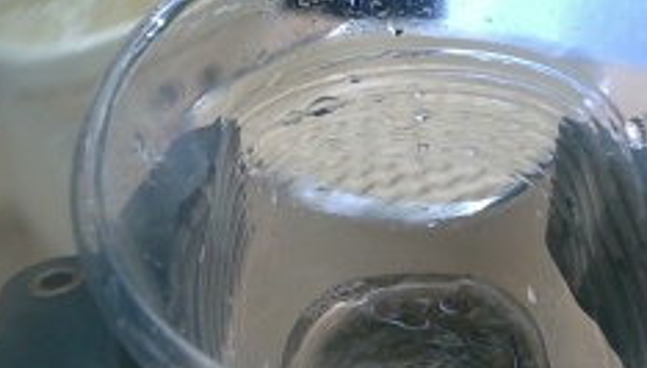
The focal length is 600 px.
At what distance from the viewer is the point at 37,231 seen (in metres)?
0.406

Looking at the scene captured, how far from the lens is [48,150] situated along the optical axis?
33.7 cm

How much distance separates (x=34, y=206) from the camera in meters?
0.379

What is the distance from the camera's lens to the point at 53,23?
39.4 cm

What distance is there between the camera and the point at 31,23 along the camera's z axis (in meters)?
0.383

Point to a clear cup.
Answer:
(438, 186)

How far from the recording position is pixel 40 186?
360 millimetres

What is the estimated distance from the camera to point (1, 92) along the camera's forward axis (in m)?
0.316
